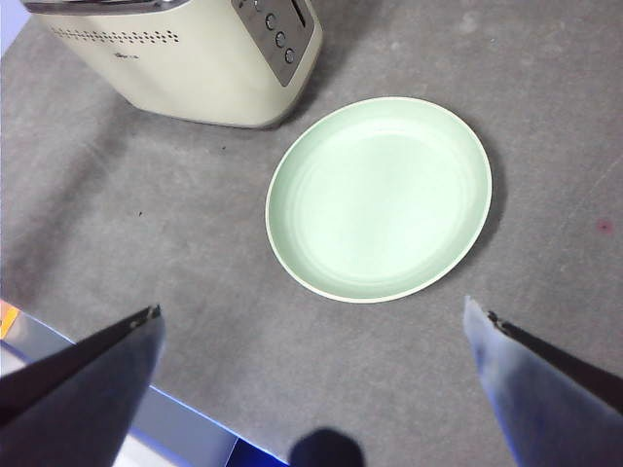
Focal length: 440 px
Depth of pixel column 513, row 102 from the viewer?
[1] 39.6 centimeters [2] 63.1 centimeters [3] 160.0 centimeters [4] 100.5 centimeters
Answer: [1] 39.6 centimeters
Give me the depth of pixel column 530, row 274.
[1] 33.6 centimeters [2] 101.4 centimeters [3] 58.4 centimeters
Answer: [1] 33.6 centimeters
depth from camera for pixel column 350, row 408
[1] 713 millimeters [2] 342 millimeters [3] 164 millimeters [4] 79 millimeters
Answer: [2] 342 millimeters
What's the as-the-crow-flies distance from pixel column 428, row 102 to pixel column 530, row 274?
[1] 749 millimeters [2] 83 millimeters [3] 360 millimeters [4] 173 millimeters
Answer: [4] 173 millimeters
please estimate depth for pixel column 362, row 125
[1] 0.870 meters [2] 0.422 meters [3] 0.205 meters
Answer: [2] 0.422 meters
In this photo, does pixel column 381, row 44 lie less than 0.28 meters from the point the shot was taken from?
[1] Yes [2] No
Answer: [2] No
